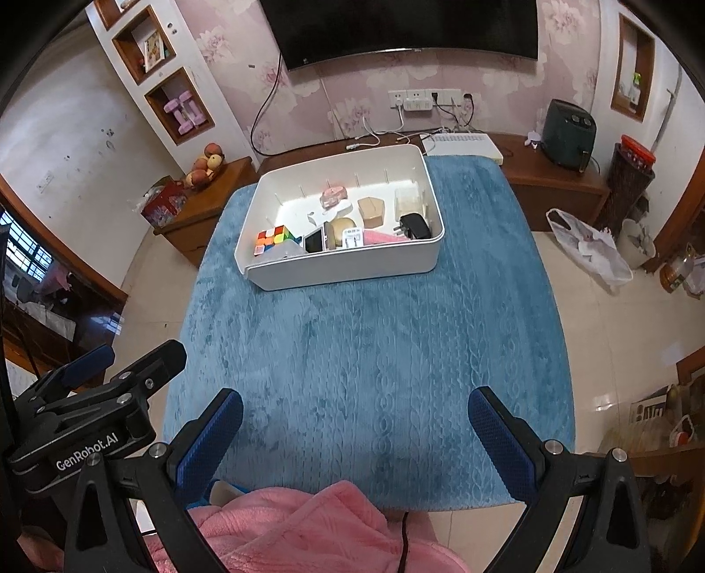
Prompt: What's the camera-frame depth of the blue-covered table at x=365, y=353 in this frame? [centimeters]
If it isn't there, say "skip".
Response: 36

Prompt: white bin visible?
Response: yes

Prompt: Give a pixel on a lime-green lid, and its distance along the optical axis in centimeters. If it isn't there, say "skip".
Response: skip

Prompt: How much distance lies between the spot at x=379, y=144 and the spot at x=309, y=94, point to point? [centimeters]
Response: 41

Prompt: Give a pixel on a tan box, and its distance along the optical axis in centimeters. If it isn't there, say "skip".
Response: x=371, y=210, 45 cm

